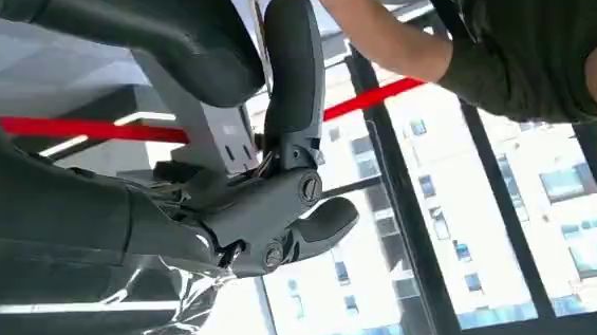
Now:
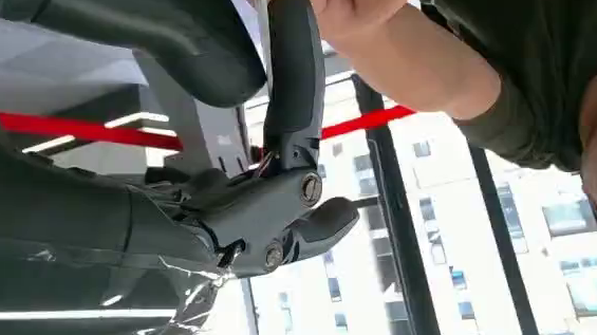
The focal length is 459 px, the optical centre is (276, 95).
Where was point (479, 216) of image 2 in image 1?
[479, 188]
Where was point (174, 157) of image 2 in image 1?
[181, 150]
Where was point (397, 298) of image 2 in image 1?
[406, 275]
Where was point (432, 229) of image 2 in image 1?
[434, 206]
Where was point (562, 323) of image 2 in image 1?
[567, 286]
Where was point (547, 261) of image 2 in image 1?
[548, 227]
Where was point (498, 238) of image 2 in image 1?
[501, 206]
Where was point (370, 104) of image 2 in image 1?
[365, 83]
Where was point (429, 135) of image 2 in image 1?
[426, 113]
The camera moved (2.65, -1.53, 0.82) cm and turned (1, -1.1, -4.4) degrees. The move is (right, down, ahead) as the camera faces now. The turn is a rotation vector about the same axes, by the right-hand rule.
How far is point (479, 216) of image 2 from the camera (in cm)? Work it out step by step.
Same point in image 1: (479, 188)
Lens distortion: small
Corrected for the turn = (479, 188) rotated by (-1, 1.1, 4.4) degrees = (482, 213)
Parallax in x = 482 − 479 = 3 px, too small to triangulate
Estimated depth ≈ 318.4 cm
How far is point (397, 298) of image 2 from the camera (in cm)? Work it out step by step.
Same point in image 1: (406, 275)
Lens distortion: small
Corrected for the turn = (406, 275) rotated by (-1, 1.1, 4.4) degrees = (402, 295)
Parallax in x = 402 − 397 = 5 px, too small to triangulate
Estimated depth ≈ 323.9 cm
